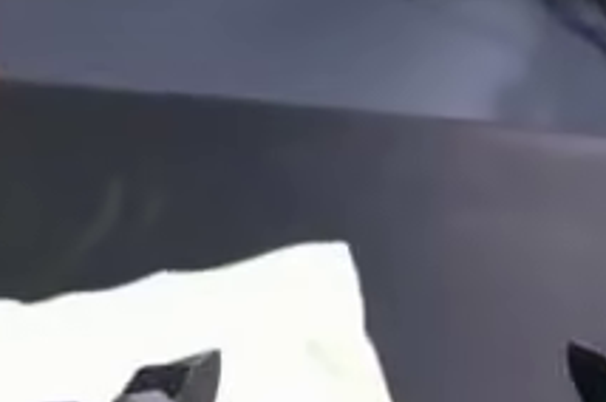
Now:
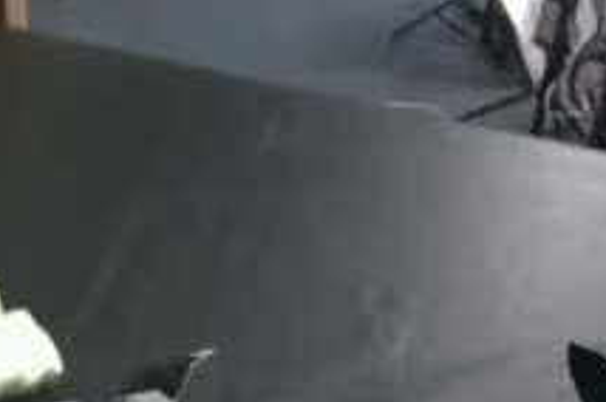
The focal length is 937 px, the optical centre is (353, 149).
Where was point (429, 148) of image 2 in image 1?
[356, 192]
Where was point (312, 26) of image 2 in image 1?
out of view
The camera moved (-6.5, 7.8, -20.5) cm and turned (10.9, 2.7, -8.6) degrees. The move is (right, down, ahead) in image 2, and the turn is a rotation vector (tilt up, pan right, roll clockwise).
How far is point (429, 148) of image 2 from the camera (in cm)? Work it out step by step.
In image 1: (356, 192)
Lens distortion: small
With the camera's turn undone = (356, 192) rotated by (-10.9, -2.7, 8.6) degrees = (291, 371)
Disparity in y = 371 − 148 = 223 px
Pixels from centre = 371 − 149 = 222 px
Depth = (focal length × move down − pixels from centre × move ahead) ÷ disparity = (937 × 7.8 − 222 × (-20.5)) ÷ 223 = (7308.6 − (-4551)) ÷ 223 = 11859.6 ÷ 223 = 53.2 cm
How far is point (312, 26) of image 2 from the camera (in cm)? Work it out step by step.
In image 1: out of view, so can't triangulate
Estimated depth ≈ 346.4 cm
